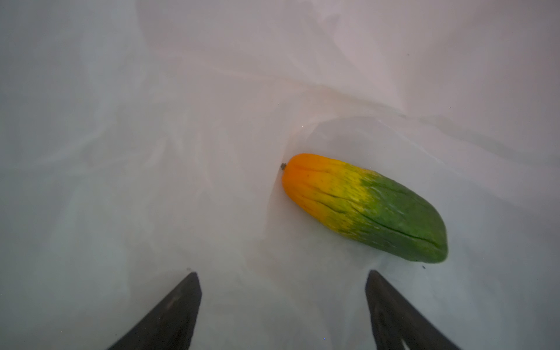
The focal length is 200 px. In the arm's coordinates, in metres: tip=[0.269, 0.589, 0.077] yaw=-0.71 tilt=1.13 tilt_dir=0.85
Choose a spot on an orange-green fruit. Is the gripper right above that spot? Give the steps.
Orange-green fruit: at (362, 204)
Going straight down, the gripper lands at: (278, 299)
Offset right in the picture ≈ 0.055 m
Offset up in the picture ≈ 0.048 m
Picture right, in the arm's axes = (cos(yaw), sin(yaw)) = (cos(-0.71), sin(-0.71)) = (0.758, -0.652)
Picture up, in the arm's axes = (-sin(yaw), cos(yaw)) = (0.652, 0.758)
Move = offset right · picture right + offset up · picture up = 0.055 · (0.758, -0.652) + 0.048 · (0.652, 0.758) = (0.073, 0.001) m
Goal = tip + move = (0.269, 0.589) + (0.073, 0.001) = (0.342, 0.590) m
Length of the move = √(0.073² + 0.001²) = 0.073 m
Lined up (within 0.02 m)? 0.073 ≥ 0.02, so no
